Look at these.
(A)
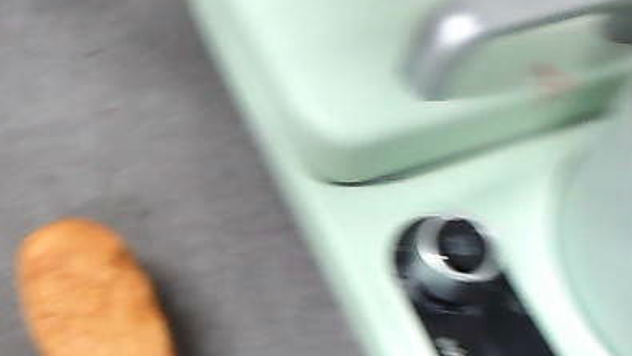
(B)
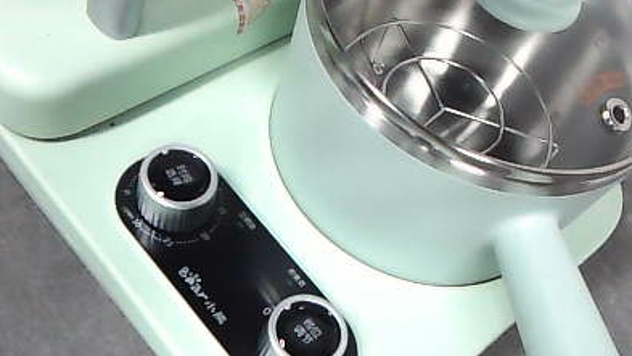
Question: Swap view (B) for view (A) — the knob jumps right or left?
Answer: right

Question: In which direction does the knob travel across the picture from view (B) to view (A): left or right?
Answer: right

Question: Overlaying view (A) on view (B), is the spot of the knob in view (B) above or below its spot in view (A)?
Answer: above

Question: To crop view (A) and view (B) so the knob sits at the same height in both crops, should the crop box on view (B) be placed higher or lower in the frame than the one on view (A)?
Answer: higher

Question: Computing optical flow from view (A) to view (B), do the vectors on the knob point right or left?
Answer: left

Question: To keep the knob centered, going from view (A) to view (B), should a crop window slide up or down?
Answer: up

